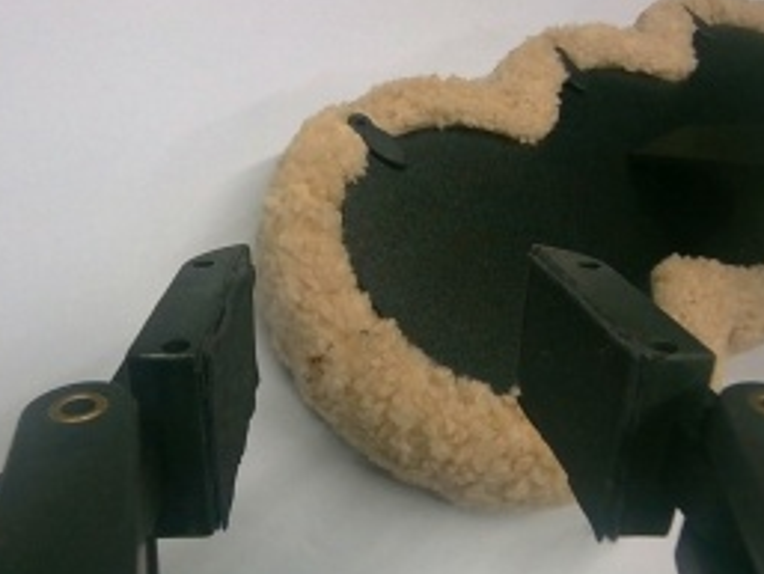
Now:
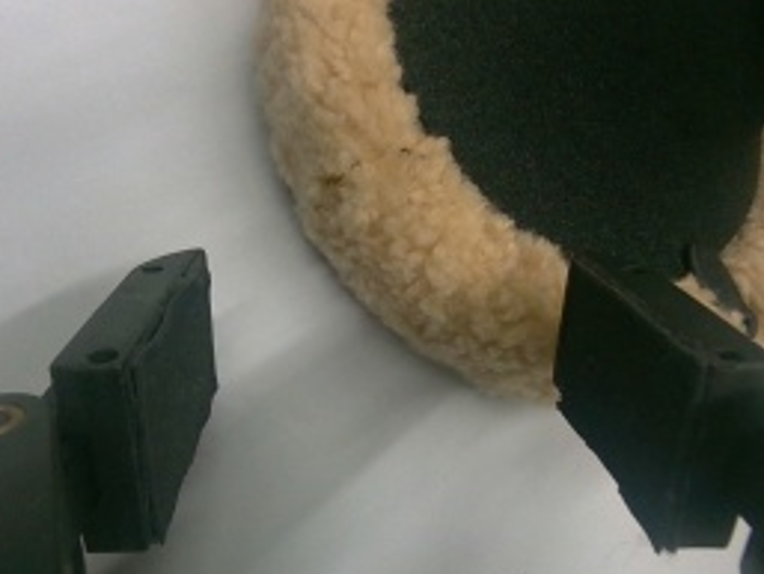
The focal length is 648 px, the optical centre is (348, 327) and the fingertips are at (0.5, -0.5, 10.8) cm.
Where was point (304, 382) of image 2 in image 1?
[314, 513]
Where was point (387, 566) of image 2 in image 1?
out of view
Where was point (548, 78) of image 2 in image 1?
[468, 263]
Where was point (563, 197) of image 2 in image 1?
[491, 347]
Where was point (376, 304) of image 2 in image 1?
[361, 446]
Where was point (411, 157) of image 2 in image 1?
[368, 336]
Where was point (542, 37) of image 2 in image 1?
[459, 235]
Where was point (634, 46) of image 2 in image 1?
[533, 229]
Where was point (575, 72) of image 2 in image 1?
[489, 256]
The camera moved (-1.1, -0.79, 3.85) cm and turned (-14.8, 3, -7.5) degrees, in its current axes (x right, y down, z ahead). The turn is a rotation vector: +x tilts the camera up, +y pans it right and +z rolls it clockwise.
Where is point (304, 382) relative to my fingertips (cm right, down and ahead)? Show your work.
Same point in image 1: (314, 513)
Lens distortion: small
With the camera's turn undone = (314, 513) rotated by (14.8, -3, 7.5) degrees = (269, 334)
Parallax in y = 334 - 382 = -48 px
Pixels from centre = 334 - 327 = 7 px
Depth = (focal length * move down - pixels from centre * move ahead) / parallax = (648 * (-0.79) - 7 * 3.85) / (-48) = (-511.92 - 26.95) / (-48) = -538.87 / (-48) = 11.2 cm
Right of the camera = (x - centre x) * depth / focal length = (304 - 348) * 11.2 / 648 = -0.8 cm
Down from the camera = (y - centre y) * depth / focal length = (382 - 327) * 11.2 / 648 = 1.0 cm
From the fingertips = (right, down, depth) - fingertips = (-0.8, 1.0, 11.2) - (0.5, -0.5, 10.8) = (-1.3, 1.5, 0.4) cm
Between the fingers? maybe
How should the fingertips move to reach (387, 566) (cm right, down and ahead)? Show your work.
Same point in image 1: out of view, so can't triangulate
Estimated depth ~ 11.5 cm
Right of the camera = (x - centre x) * depth / focal length = (387 - 348) * 11.5 / 648 = 0.7 cm
Down from the camera = (y - centre y) * depth / focal length = (566 - 327) * 11.5 / 648 = 4.2 cm
From the fingertips = (right, down, depth) - fingertips = (0.7, 4.2, 11.5) - (0.5, -0.5, 10.8) = (0.2, 4.7, 0.7) cm
Between the fingers? no
